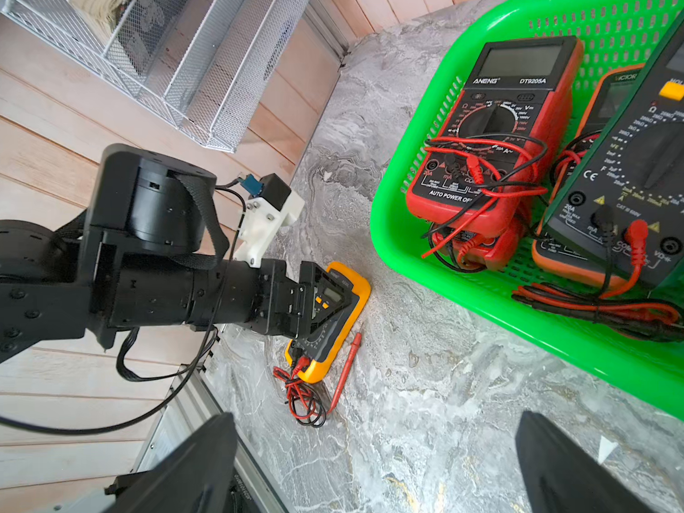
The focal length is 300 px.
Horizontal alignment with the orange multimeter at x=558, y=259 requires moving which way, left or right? Should be right.
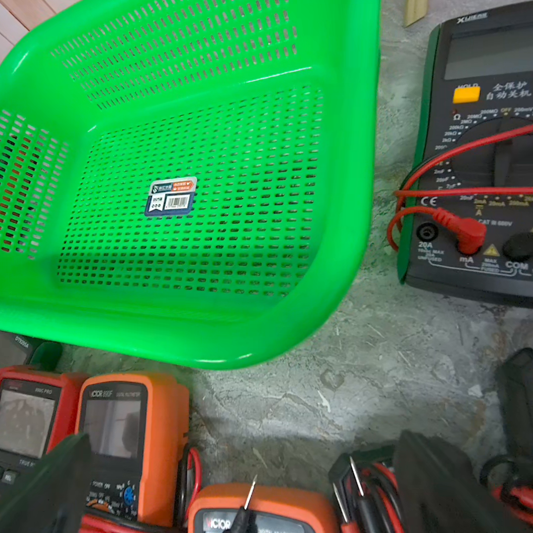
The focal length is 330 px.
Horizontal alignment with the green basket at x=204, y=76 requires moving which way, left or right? Should be left.
